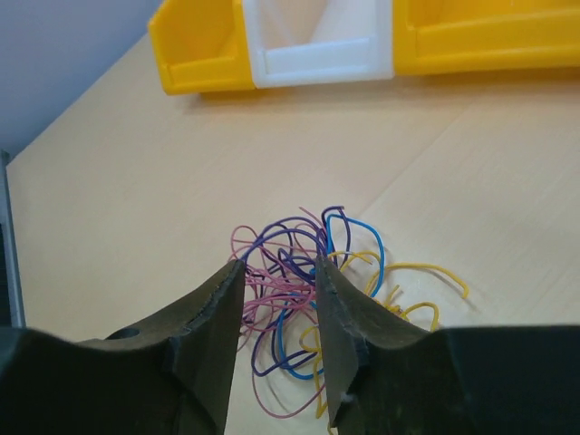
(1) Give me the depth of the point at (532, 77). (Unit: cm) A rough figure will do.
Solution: 22 cm
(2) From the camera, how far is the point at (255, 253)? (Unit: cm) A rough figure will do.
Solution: 25 cm
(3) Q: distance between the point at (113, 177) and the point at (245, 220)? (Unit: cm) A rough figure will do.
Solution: 20 cm
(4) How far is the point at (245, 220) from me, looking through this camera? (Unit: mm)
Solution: 273 mm
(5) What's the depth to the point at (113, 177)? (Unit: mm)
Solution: 388 mm
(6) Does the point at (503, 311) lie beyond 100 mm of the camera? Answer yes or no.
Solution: Yes
